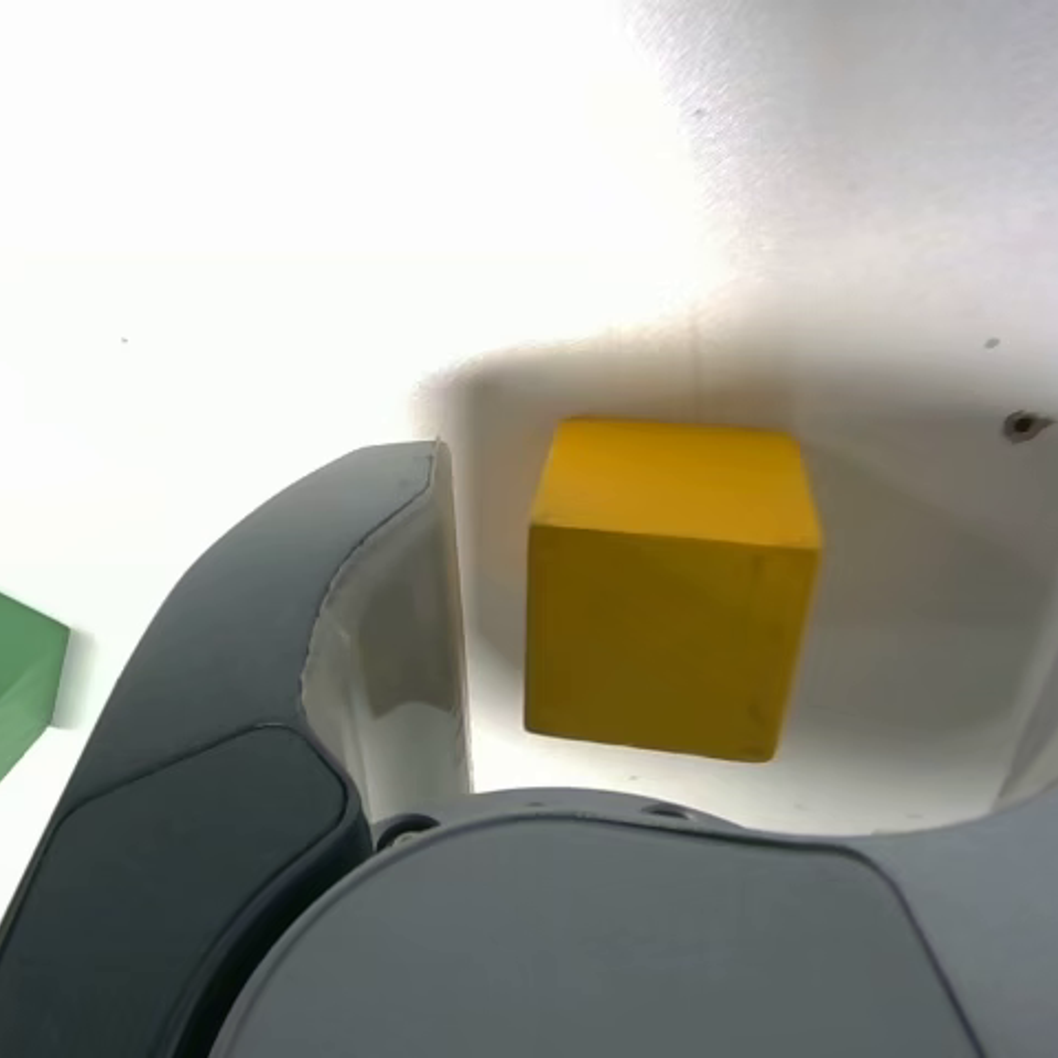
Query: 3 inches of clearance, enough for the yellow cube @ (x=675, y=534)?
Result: yep
